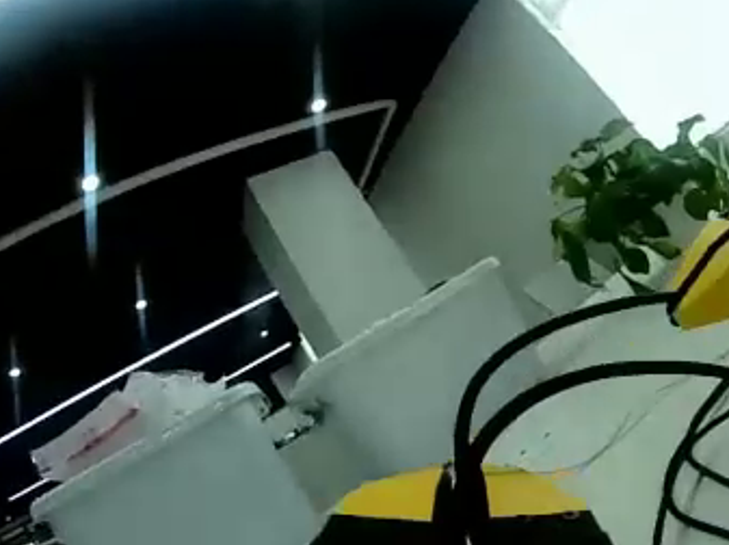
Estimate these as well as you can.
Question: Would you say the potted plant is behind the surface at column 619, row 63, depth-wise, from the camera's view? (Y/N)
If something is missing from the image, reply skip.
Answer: N

